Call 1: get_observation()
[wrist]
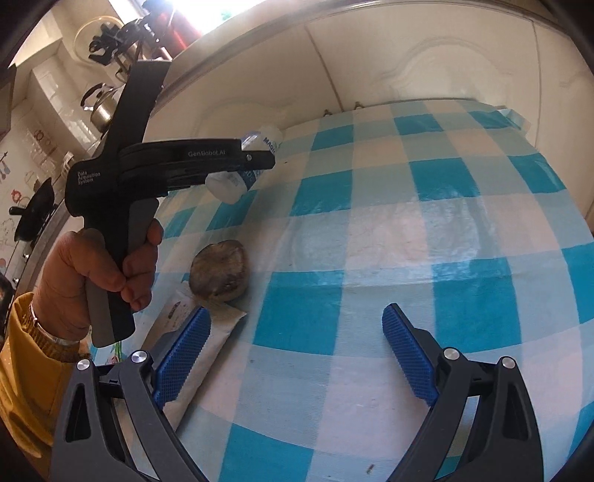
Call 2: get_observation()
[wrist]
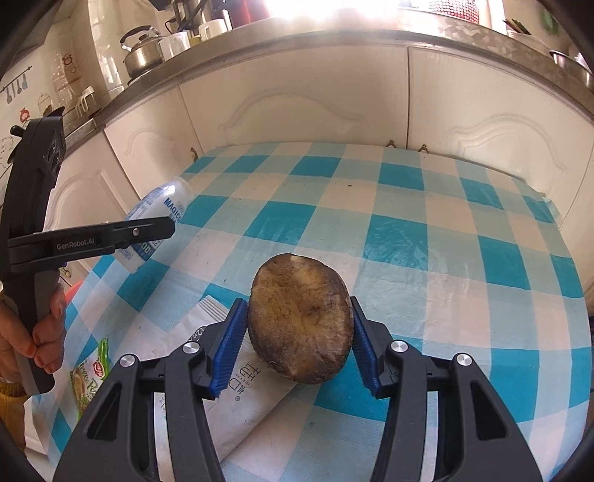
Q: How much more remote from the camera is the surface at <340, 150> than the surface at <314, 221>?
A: 98 mm.
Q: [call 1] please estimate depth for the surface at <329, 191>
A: 205 mm.
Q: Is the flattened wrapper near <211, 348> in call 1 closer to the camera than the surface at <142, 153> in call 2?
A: Yes.
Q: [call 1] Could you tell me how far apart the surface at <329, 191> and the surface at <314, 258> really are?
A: 73 mm.
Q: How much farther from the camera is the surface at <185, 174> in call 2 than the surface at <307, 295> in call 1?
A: 199 mm.
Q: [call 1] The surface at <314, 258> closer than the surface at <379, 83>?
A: Yes.
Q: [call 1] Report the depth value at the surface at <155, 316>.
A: 199 mm.
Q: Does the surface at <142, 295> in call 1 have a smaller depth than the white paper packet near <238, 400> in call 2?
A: No.
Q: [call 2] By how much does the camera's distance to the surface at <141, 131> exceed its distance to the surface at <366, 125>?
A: 132 mm.
